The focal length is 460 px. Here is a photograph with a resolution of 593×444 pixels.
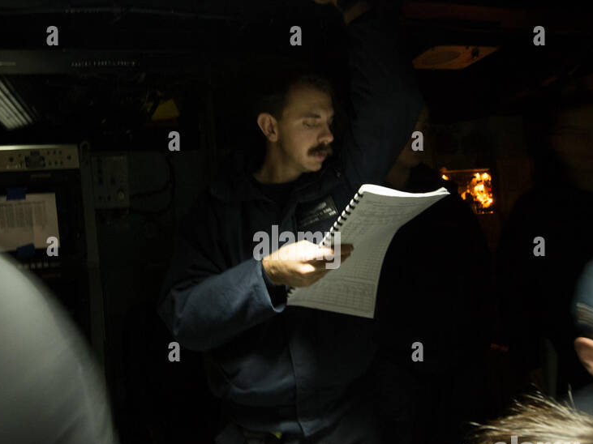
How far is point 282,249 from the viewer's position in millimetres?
1241

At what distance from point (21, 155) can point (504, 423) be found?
2.21 m

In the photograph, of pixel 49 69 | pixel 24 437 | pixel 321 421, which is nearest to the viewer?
pixel 24 437

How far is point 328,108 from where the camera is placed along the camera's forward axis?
5.10 feet

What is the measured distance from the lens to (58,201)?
2.19 m

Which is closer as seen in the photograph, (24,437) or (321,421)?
(24,437)

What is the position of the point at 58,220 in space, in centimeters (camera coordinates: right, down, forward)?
(-111, 1, 218)

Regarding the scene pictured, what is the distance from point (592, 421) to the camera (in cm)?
96

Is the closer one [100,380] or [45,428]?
[45,428]

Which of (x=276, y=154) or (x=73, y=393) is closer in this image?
(x=73, y=393)

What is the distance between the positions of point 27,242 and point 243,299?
4.62ft

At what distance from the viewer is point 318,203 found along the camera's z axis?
4.77 feet

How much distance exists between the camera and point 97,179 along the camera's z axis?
234 centimetres

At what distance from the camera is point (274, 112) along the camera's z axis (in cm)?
160

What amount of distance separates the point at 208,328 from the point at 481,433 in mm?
1294

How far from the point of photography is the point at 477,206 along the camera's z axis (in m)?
3.11

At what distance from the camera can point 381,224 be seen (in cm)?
122

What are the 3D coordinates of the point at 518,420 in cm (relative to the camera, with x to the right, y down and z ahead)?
(52, 46, 101)

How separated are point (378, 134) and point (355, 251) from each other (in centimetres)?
36

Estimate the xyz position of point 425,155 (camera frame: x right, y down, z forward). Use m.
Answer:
(0.82, -0.40, 3.02)

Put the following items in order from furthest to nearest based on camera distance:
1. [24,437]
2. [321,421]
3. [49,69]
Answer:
[49,69] → [321,421] → [24,437]

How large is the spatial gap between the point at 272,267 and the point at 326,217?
0.28 m

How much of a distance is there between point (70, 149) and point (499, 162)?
2.56m
